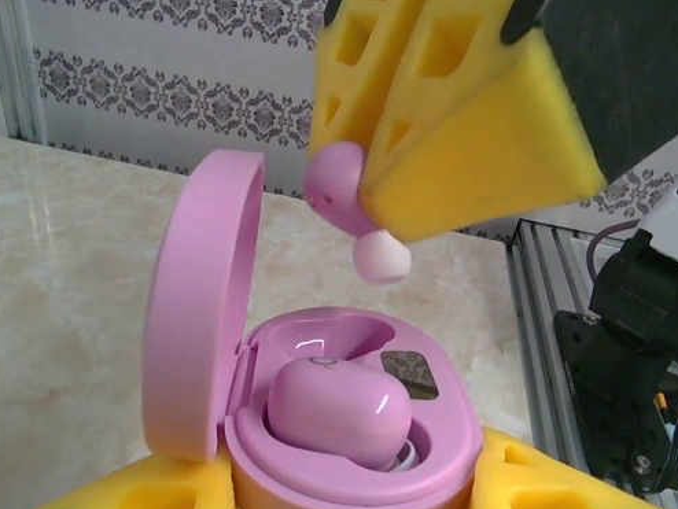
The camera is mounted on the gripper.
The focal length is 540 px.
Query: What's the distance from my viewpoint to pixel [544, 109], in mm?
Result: 79 mm, roughly.
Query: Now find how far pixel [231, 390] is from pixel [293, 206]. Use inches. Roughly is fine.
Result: They're about 24 in apart.
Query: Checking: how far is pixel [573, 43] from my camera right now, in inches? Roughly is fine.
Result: Depth: 3 in.
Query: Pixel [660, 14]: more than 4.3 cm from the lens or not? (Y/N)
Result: Y
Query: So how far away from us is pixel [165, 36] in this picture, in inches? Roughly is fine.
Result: The depth is 28 in.
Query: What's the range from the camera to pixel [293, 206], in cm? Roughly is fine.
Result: Roughly 69 cm.
